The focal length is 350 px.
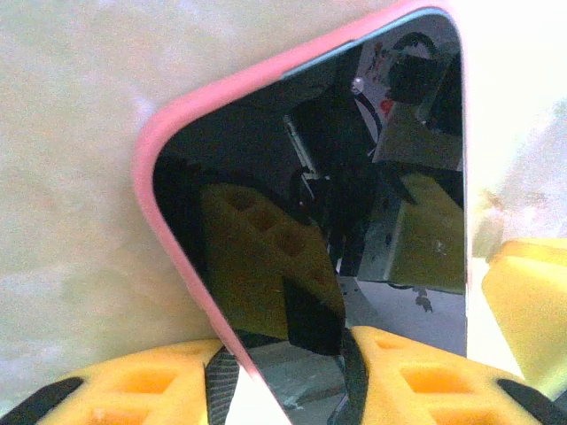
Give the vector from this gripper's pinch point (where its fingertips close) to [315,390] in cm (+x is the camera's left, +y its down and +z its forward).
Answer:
(-0.8, 2.0, 0.3)

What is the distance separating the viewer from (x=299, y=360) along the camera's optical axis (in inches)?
3.55

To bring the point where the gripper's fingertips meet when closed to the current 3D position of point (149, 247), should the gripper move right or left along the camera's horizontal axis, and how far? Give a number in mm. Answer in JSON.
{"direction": "left", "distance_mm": 28}

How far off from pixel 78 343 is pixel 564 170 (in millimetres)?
172

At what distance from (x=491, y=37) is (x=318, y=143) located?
0.201 ft

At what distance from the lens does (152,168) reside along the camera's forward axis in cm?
6.0

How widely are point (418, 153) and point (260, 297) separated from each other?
0.162 feet

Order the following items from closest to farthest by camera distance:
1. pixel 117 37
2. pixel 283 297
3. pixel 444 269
pixel 117 37 → pixel 283 297 → pixel 444 269

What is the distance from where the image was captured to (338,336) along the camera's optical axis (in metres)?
0.093

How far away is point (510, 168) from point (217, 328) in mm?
109

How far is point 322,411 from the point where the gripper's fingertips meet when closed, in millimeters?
34

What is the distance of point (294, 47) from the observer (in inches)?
2.64

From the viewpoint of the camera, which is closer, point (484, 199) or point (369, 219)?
point (369, 219)

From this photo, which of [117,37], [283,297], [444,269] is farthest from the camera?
[444,269]

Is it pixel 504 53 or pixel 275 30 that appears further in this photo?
pixel 504 53

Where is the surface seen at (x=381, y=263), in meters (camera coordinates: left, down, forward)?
(-0.025, 0.013, 0.090)

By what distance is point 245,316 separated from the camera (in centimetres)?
7.7

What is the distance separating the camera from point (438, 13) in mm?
71

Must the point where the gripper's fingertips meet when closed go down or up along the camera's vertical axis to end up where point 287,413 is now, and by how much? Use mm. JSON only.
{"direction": "down", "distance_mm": 28}

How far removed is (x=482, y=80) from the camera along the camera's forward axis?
3.74 inches

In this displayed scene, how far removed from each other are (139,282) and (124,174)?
0.90 inches

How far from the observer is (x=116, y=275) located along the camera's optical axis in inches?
2.67

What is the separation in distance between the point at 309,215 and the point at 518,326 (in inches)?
3.20

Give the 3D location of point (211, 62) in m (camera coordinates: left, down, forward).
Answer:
(0.013, -0.027, 0.061)

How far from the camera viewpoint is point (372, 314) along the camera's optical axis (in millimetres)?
97

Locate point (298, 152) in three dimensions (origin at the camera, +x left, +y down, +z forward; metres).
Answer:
(-0.003, -0.012, 0.068)

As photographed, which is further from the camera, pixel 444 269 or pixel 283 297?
pixel 444 269
